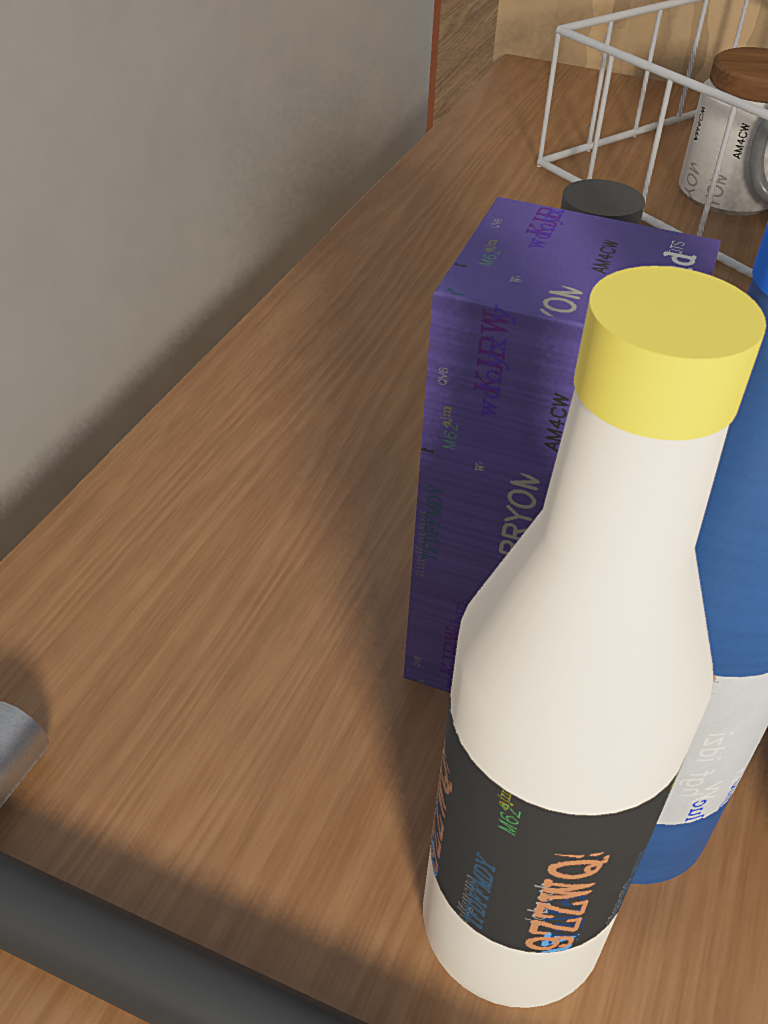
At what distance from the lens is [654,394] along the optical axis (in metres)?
0.166

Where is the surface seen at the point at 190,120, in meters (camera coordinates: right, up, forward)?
(-0.122, 0.247, 0.624)

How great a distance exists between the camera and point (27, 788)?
14.05 inches

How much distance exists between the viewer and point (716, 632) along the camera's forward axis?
0.249m

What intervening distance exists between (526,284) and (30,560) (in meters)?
0.267

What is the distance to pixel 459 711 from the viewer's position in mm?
239

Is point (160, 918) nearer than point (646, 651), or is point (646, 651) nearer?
point (646, 651)

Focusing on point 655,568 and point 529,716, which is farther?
point 529,716

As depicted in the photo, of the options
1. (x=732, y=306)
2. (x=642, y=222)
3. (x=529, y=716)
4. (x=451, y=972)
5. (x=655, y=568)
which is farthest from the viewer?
(x=642, y=222)

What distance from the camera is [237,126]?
2.228ft

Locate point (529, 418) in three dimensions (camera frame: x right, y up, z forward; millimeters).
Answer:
(43, 28, 293)

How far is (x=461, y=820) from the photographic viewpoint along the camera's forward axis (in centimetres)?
25.8

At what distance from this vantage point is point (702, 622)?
216mm

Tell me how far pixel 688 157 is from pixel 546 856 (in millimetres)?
602

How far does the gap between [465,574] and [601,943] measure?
124 mm

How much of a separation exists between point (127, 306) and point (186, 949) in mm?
427

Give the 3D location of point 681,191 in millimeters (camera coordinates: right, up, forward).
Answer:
(221, 238, 734)

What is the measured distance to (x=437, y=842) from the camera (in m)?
0.285

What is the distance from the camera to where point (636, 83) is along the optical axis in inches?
35.17

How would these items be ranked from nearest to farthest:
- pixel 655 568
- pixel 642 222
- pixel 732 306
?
pixel 732 306, pixel 655 568, pixel 642 222

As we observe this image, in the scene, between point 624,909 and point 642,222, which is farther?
point 642,222

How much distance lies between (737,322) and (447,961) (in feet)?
0.746

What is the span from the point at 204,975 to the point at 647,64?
0.595 meters
